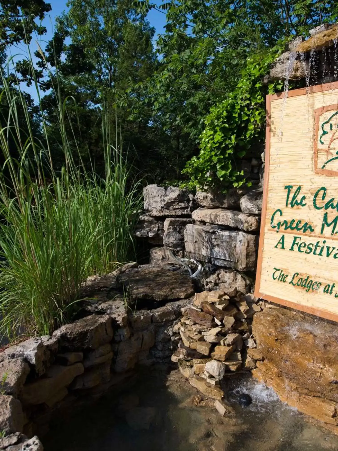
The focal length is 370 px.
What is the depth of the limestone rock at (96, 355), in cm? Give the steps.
Edge pixels: (83, 361), (112, 350)
Real size ≈ 21.8 cm
Size in the image = sqrt((112 - 83)^2 + (361 - 350)^2) = 31 px
Distance from the camera = focal length * real size / size in the image = 370 * 21.8 / 31 = 260.2 cm
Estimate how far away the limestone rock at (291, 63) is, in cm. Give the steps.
Edge pixels: (270, 69), (309, 69)
Real size ≈ 30.3 cm
Size in the image = 309 - 270 = 39 px
Distance from the camera = focal length * real size / size in the image = 370 * 30.3 / 39 = 287.5 cm
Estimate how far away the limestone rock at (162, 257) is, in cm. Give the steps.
Edge pixels: (149, 261), (177, 260)
Real size ≈ 30.7 cm
Size in the image = sqrt((177 - 149)^2 + (261 - 260)^2) = 28 px
Distance from the camera = focal length * real size / size in the image = 370 * 30.7 / 28 = 405.7 cm
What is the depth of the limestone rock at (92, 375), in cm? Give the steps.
Edge pixels: (70, 386), (110, 373)
Real size ≈ 30.0 cm
Size in the image = sqrt((110 - 70)^2 + (386 - 373)^2) = 42 px
Distance from the camera = focal length * real size / size in the image = 370 * 30.0 / 42 = 264.3 cm
